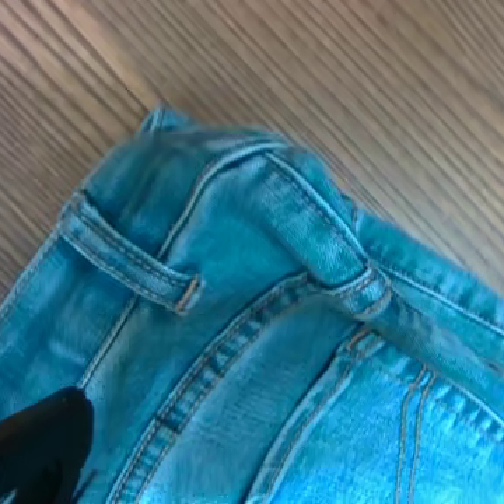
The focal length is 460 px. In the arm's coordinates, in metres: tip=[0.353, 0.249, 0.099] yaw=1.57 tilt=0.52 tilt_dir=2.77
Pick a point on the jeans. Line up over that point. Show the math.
Jeans: at (304, 368)
Going straight down, the gripper lands at: (256, 336)
Error right in the picture ≈ 0.021 m
Error up in the picture ≈ -0.015 m
Picture right, in the arm's axes = (cos(yaw), sin(yaw)) = (cos(1.57), sin(1.57)) = (0.001, 1.000)
Picture up, in the arm's axes = (-sin(yaw), cos(yaw)) = (-1.000, 0.001)
Move = error right × picture right + error up × picture up = 0.021 × (0.001, 1.000) + (-0.015) × (-1.000, 0.001) = (0.015, 0.021) m
Goal = tip + move = (0.353, 0.249) + (0.015, 0.021) = (0.368, 0.270) m
Distance to move = √(0.015² + 0.021²) = 0.026 m
Lined up before the move (within 0.02 m)? 0.026 ≥ 0.02, so no
